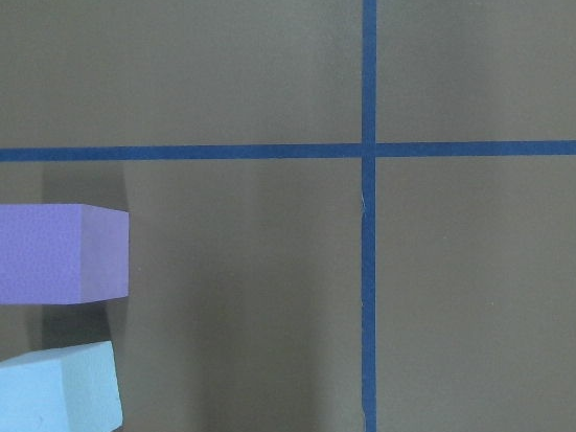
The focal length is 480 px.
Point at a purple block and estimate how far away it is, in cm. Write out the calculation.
Location: (63, 253)
Edge pixels: (64, 204), (64, 303)
Size in the image = 303 − 204 = 99 px
Actual size ≈ 6.0 cm
Distance from the camera = focal length × actual size / size in the image = 480 × 6.0 / 99 = 29.1 cm
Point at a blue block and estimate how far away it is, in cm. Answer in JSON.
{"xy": [58, 401], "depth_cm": 28.6}
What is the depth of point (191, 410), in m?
0.345
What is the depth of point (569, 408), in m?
0.331
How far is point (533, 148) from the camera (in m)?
0.339
